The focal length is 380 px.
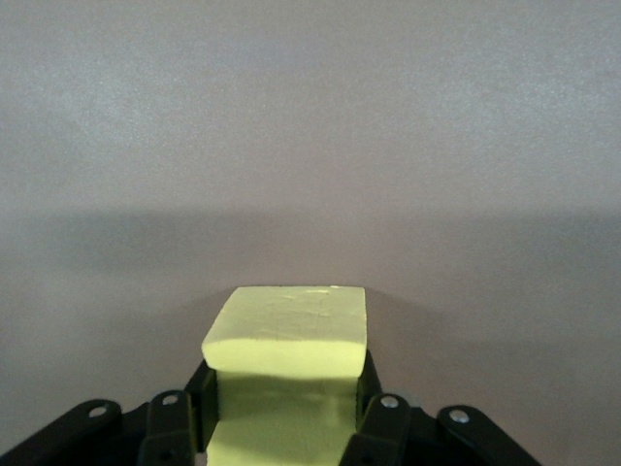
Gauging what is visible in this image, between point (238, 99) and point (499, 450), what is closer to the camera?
point (499, 450)

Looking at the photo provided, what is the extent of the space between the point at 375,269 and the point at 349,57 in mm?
96

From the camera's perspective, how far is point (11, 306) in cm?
20.2

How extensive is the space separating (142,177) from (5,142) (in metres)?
0.07

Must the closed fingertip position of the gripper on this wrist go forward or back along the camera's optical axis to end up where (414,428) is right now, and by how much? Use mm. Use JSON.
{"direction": "back", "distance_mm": 54}

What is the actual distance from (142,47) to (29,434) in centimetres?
22.4

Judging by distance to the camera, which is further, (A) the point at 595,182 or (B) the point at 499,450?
(A) the point at 595,182

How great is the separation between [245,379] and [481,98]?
15.1 centimetres

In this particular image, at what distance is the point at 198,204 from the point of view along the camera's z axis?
182 mm

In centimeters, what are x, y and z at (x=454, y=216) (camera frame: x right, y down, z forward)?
(6.5, -1.0, 17.2)

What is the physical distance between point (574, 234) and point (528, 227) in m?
0.02

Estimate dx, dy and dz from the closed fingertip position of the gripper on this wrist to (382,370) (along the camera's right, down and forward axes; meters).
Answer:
(0.045, 0.005, 0.025)

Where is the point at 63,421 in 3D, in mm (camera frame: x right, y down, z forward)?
(-68, 50, 101)

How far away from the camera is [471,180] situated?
168 mm

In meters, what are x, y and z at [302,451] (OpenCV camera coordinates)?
(-0.004, 0.080, 0.140)

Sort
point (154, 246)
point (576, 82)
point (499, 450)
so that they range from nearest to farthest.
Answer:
1. point (499, 450)
2. point (576, 82)
3. point (154, 246)

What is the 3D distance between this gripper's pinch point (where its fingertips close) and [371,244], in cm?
7.1

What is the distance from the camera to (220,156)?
0.578ft

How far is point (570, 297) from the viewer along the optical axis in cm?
17.5

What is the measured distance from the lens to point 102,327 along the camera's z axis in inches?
7.85

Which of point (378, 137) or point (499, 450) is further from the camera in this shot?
point (378, 137)

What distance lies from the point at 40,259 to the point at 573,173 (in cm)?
26.3

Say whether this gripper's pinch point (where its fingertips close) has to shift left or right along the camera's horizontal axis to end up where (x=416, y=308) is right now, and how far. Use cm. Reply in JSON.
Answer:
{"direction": "right", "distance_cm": 6.0}

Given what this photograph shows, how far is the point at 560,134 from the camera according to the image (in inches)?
6.36

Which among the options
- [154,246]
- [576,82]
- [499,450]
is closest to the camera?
[499,450]

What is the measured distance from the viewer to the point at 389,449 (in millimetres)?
87

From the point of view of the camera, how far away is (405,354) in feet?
0.61
